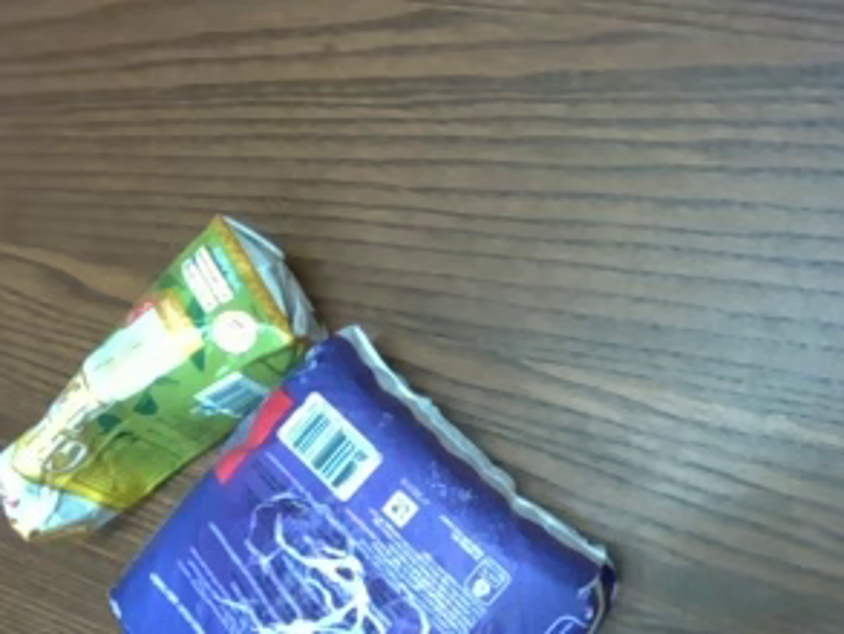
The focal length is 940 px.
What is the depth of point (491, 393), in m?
0.336
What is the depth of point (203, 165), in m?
0.378
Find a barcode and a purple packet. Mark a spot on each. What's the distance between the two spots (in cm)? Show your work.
Barcode: at (321, 436), depth ~ 29.1 cm
Purple packet: at (358, 597), depth ~ 28.4 cm
Gap across the image ~ 5.0 cm
Depth gap = 29.1 - 28.4 = 0.7 cm
Distance = sqrt(gap across the image**2 + depth gap**2) = sqrt(5.0**2 + 0.7**2) = 5.0 cm
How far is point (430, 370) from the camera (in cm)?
34.3
